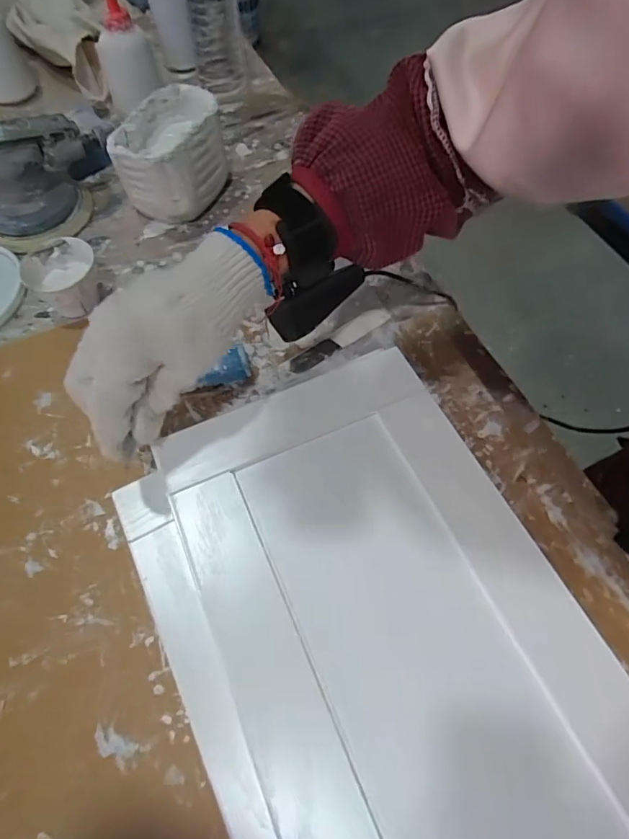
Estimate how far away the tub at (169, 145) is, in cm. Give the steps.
Edge pixels: (170, 83), (170, 224)
Real size ~ 14.3 cm
Size in pixels = 224 - 83 = 141 px
Focal length ~ 480 px
Depth = focal length * real size / size in pixels = 480 * 14.3 / 141 = 48.7 cm
